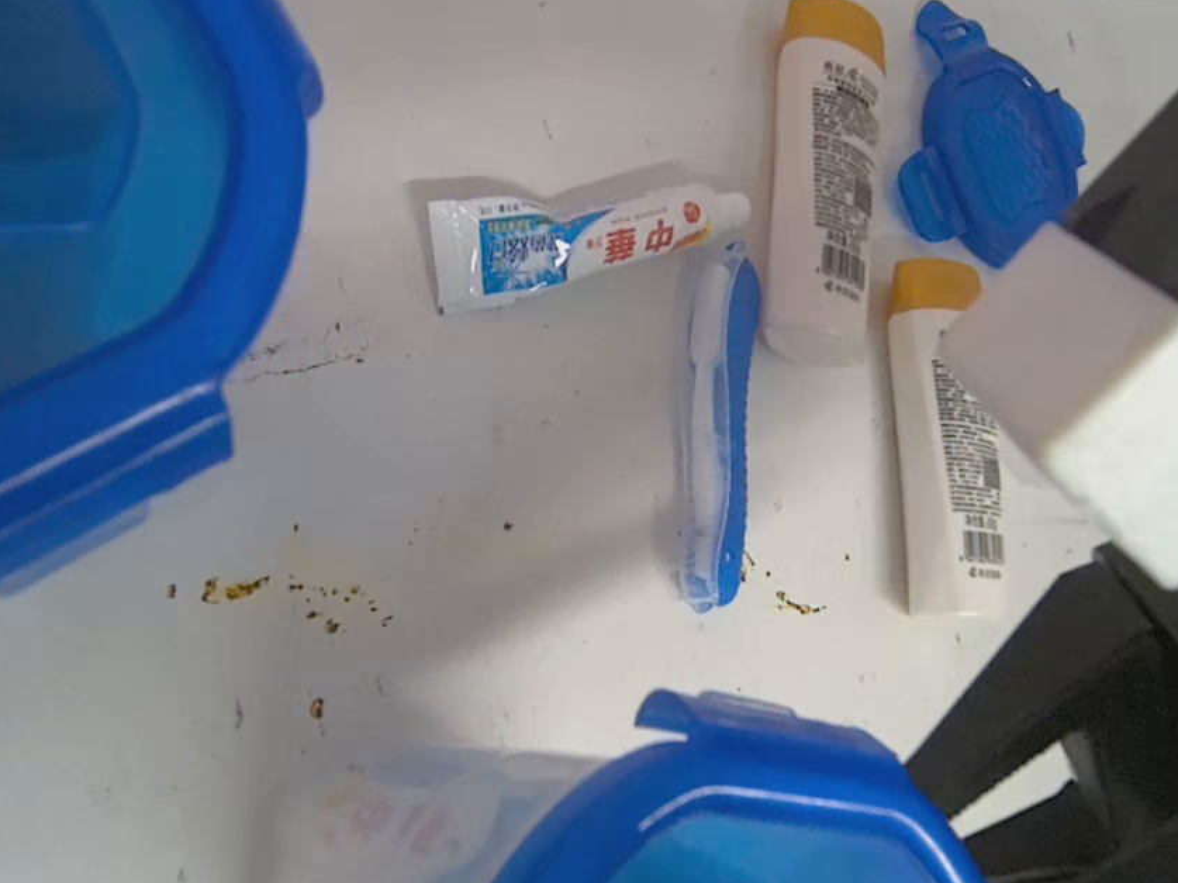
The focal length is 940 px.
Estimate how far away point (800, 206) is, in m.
0.30
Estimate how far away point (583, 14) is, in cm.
30.2
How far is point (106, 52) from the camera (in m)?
0.09
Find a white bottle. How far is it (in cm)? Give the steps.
Position in the image: (835, 41)
Edges: (773, 176), (877, 183)
Size in the image = sqrt((877 - 773)^2 + (183 - 176)^2) = 104 px
Physical size: about 3.6 cm
Distance = focal length * physical size / size in the image = 940 * 3.6 / 104 = 32.5 cm
